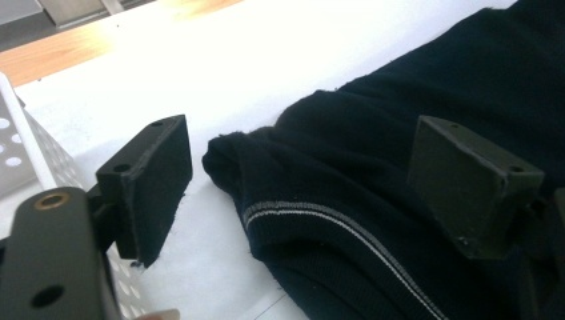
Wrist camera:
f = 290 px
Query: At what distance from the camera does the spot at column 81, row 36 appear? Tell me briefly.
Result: The spot at column 81, row 36 sits 35.0 cm from the camera.
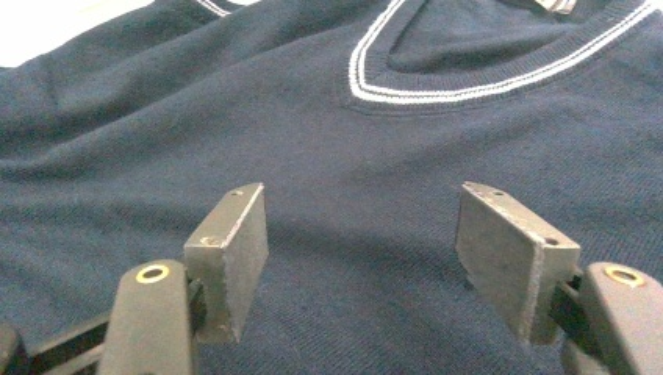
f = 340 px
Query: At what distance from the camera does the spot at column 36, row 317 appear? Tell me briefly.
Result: The spot at column 36, row 317 sits 15.2 cm from the camera.
